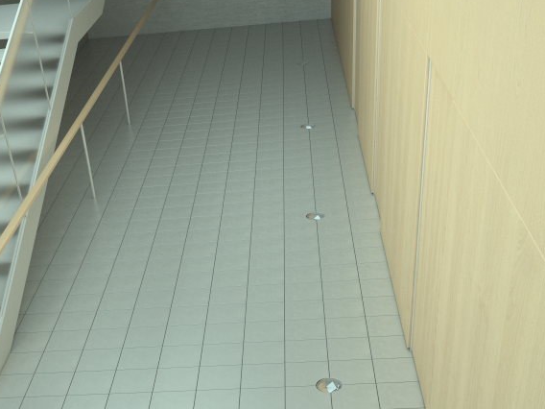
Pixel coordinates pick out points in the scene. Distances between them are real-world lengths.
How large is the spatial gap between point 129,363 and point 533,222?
395 centimetres

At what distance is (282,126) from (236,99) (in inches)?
61.1

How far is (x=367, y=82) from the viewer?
954cm

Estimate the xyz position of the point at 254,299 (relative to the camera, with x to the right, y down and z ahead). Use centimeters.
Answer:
(-14, 78, 705)

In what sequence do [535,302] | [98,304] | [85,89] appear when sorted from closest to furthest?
1. [535,302]
2. [98,304]
3. [85,89]

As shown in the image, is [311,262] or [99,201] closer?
[311,262]

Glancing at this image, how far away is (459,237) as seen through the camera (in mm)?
4264

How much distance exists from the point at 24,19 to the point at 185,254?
2.48 metres

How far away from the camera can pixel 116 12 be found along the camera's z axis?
17314mm

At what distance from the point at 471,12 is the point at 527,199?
133 cm

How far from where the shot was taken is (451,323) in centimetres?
441

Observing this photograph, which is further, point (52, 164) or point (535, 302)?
point (52, 164)

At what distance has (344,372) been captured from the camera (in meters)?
5.92

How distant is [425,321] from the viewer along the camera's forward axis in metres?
5.49

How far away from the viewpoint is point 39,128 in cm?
809

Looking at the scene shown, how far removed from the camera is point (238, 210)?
8.89 m

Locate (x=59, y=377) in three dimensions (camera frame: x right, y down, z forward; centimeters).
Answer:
(-162, 126, 605)

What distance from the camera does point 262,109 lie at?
39.9 ft

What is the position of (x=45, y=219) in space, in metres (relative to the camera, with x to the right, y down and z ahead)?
(-2.44, 0.14, 9.03)

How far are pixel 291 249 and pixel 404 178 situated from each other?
1823mm

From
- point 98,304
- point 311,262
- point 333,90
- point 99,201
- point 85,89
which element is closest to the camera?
point 98,304

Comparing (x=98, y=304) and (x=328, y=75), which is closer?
(x=98, y=304)

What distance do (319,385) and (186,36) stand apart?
39.9 feet
